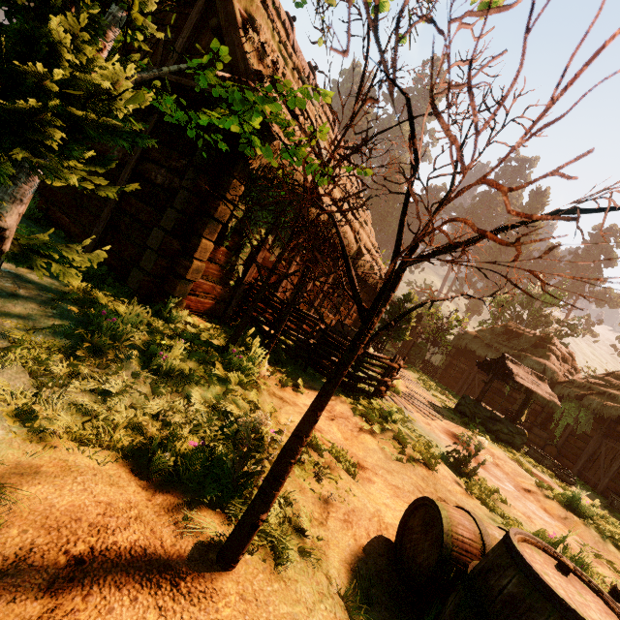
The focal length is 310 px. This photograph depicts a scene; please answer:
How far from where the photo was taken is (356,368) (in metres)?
6.04

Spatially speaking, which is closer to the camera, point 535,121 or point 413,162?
point 535,121

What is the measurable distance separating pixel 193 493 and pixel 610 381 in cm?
2116

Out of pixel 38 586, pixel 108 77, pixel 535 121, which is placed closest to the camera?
pixel 535 121

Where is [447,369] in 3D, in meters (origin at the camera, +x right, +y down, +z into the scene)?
(10.20, 4.44, 23.08)

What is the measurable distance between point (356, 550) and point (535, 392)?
448 inches

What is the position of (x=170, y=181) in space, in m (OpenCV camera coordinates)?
(-2.48, -2.29, 5.53)

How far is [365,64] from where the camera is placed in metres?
4.12

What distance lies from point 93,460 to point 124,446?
0.99 feet

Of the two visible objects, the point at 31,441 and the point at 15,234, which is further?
the point at 15,234

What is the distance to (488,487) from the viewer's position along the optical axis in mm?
5891

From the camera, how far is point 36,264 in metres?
2.46

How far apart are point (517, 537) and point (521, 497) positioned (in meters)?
6.50

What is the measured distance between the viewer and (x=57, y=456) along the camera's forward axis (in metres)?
2.07

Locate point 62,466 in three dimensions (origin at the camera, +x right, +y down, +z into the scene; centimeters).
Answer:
(-159, 100, 199)

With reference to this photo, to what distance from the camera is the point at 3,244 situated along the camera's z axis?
7.55 ft

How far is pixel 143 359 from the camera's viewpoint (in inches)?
141

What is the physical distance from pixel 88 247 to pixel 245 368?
14.1ft

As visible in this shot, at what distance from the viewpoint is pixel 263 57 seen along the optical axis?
228 inches

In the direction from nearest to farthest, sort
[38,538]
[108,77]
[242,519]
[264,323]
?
[38,538] < [242,519] < [108,77] < [264,323]

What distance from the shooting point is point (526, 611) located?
1.44m

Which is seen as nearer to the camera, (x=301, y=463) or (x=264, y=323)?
(x=301, y=463)

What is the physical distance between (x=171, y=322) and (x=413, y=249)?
13.8ft
